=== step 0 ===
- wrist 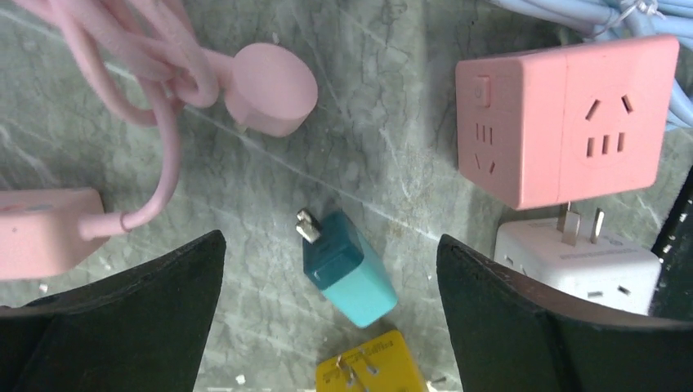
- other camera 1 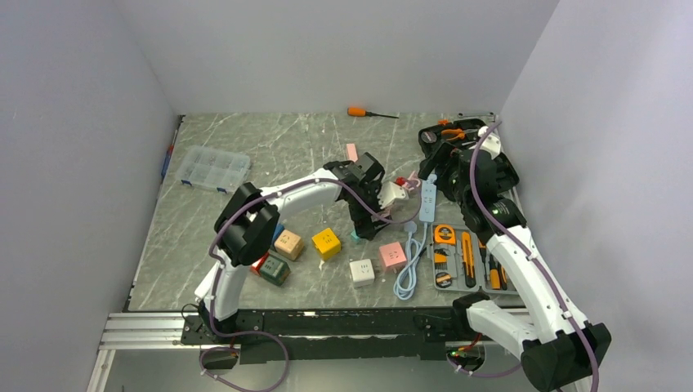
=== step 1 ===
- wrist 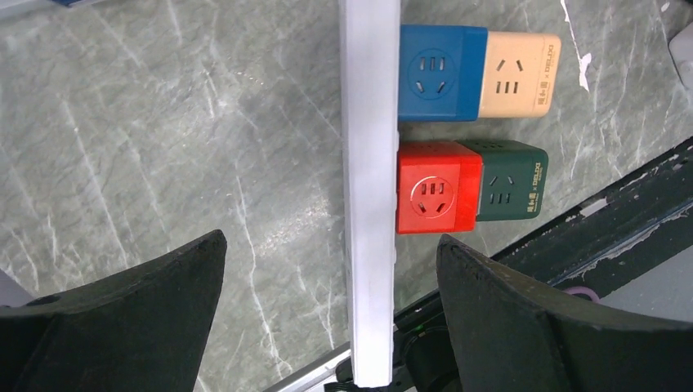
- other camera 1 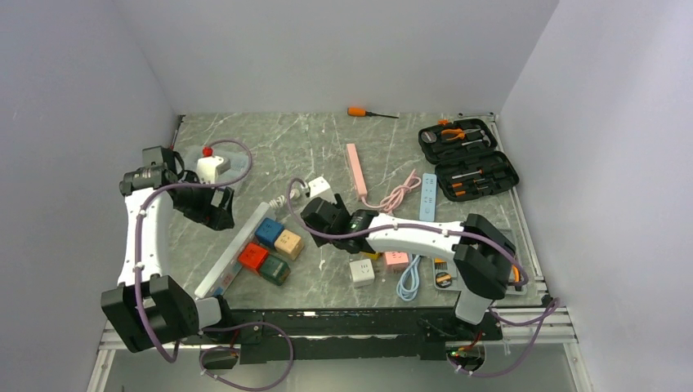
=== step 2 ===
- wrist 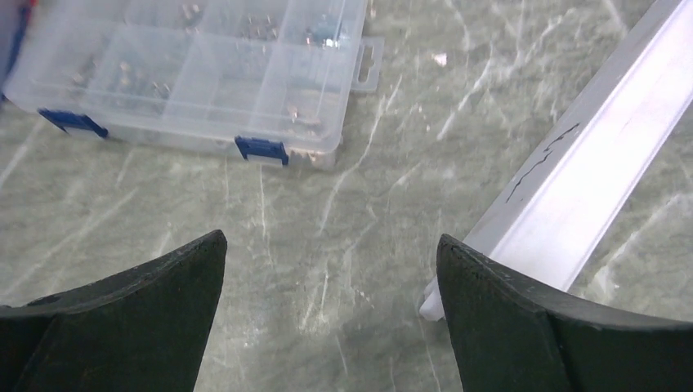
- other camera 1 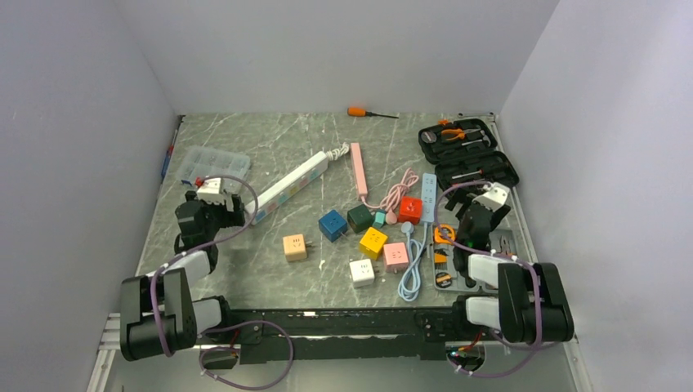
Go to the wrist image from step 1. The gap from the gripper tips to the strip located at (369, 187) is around 3 inches.
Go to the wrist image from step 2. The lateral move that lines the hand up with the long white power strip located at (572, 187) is 4 inches right.
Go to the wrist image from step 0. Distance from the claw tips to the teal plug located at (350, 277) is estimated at 1 inch.
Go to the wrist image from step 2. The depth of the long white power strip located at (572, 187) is 6 inches.
